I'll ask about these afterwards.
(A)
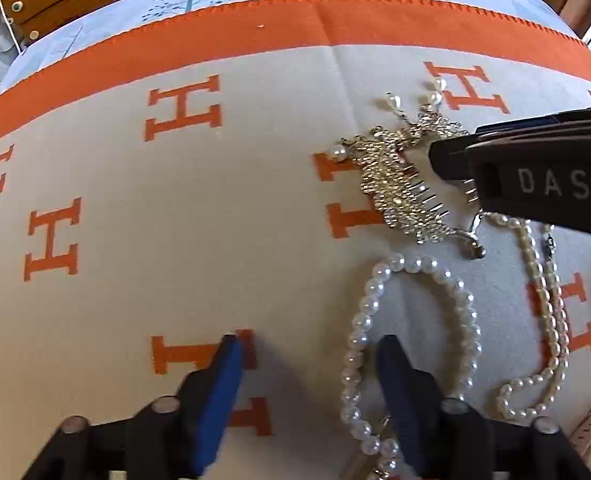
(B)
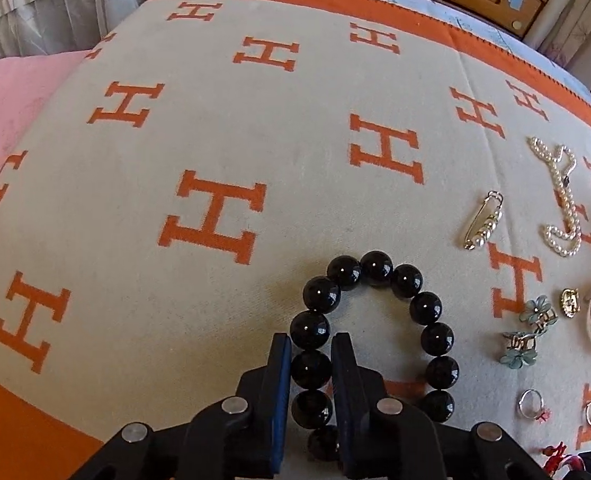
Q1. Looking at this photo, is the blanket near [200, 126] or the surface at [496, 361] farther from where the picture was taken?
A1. the blanket near [200, 126]

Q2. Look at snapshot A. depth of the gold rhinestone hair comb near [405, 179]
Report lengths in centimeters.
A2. approximately 14.5 cm

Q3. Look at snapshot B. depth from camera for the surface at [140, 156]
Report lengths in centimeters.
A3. approximately 16.7 cm

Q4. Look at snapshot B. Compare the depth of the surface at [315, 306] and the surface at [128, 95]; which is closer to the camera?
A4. the surface at [315, 306]

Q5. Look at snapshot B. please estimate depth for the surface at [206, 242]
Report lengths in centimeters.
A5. approximately 14.9 cm

